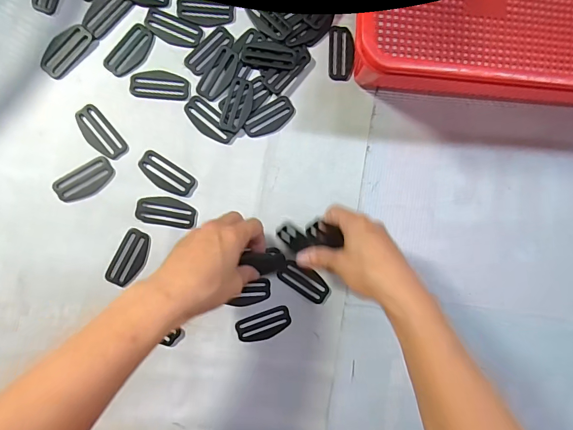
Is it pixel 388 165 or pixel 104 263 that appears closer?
pixel 104 263

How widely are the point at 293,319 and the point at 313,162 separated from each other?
0.18m

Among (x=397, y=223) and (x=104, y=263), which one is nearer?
(x=104, y=263)

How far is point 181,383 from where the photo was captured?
40.5 centimetres

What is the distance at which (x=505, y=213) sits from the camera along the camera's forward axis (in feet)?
1.50

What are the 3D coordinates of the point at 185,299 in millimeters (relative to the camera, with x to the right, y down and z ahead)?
(-74, 61, 280)

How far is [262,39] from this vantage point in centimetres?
42.6

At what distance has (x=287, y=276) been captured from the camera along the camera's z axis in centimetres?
42.2

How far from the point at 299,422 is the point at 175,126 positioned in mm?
350

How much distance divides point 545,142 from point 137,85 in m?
0.48

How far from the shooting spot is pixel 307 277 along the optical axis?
1.399 feet

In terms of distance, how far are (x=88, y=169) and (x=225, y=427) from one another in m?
0.31

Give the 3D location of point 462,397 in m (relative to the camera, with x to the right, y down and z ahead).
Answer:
(0.119, 0.123, 0.259)

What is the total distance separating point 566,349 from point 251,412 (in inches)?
15.22

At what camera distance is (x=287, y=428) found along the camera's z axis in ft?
1.38

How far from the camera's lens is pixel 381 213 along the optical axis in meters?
0.44

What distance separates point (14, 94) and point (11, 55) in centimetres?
4.2

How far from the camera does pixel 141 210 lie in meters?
0.40

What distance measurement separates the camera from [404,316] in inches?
11.45

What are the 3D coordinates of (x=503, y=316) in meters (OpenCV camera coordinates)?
(0.258, 0.121, 0.455)
